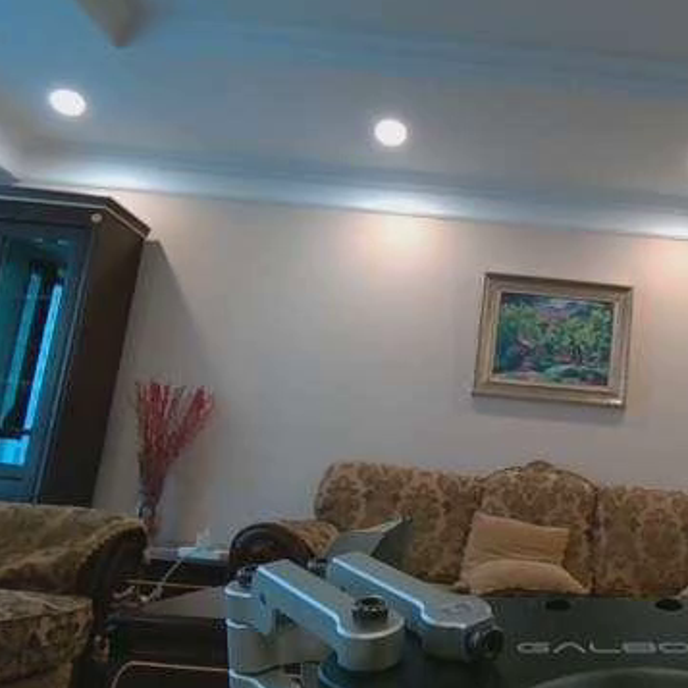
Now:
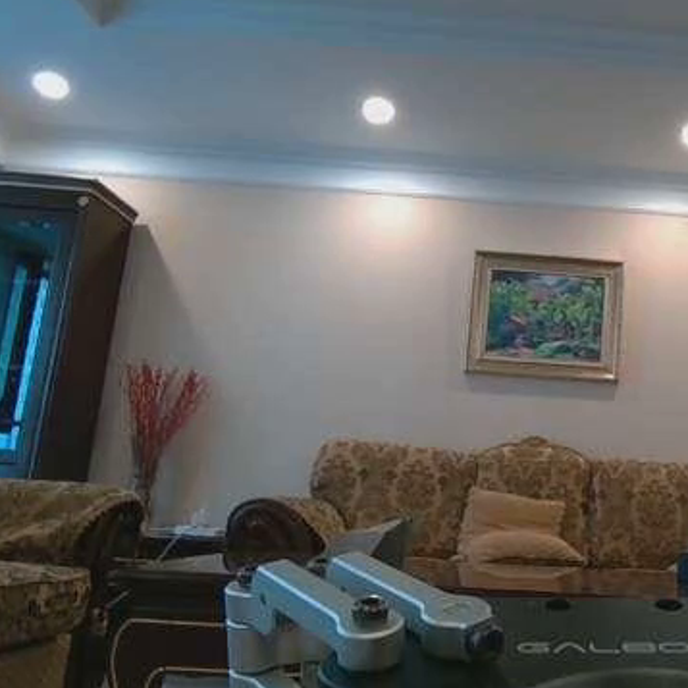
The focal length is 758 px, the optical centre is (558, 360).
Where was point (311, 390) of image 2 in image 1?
[317, 409]
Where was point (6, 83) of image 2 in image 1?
[22, 99]
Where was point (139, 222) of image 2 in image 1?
[151, 238]
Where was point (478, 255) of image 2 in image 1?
[488, 277]
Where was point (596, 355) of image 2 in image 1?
[603, 380]
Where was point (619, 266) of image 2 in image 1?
[629, 291]
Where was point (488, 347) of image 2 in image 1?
[495, 370]
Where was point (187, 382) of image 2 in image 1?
[195, 399]
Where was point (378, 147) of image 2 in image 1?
[390, 168]
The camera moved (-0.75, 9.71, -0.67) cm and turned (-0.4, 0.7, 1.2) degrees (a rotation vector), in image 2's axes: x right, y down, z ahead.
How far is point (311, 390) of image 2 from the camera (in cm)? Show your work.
In image 1: (317, 409)
Lens distortion: small
Corrected for the turn = (317, 409) rotated by (0.4, -0.7, -1.2) degrees = (308, 409)
Shift in y = 409 - 390 = 19 px
Pixels from centre = 409 - 360 = 49 px
Depth = (focal length * move down - pixels from centre * move ahead) / shift = (758 * 9.71 - 49 * (-0.67)) / 19 = (7360.18 - (-32.83)) / 19 = 7393.01 / 19 = 389.1 cm
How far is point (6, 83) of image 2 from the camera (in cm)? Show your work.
In image 1: (22, 99)
Lens distortion: too large to triangulate
Estimated depth ≈ 359.2 cm
